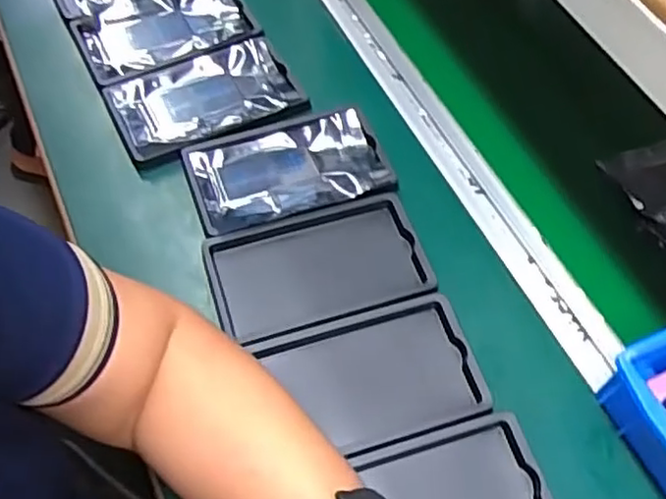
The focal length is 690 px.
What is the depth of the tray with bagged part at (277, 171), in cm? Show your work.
Edge pixels: (194, 196), (378, 144)
True span ≈ 15.8 cm
Span in the image = √((378 - 194)² + (196 - 144)²) = 191 px
Distance = focal length · true span / span in the image = 690 · 15.8 / 191 = 57.1 cm
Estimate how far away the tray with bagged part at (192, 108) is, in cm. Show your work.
Edge pixels: (117, 128), (286, 69)
True span ≈ 15.8 cm
Span in the image = √((286 - 117)² + (128 - 69)²) = 179 px
Distance = focal length · true span / span in the image = 690 · 15.8 / 179 = 60.9 cm
